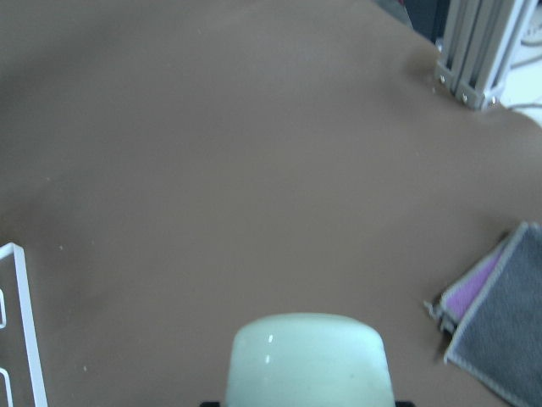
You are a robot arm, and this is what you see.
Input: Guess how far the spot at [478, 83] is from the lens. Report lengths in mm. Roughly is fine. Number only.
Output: 387
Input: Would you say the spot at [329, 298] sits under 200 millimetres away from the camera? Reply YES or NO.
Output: NO.
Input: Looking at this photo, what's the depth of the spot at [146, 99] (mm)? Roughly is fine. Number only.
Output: 527
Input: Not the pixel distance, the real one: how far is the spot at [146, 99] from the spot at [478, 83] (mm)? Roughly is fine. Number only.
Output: 399
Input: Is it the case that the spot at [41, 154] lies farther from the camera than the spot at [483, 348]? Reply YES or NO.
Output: YES.
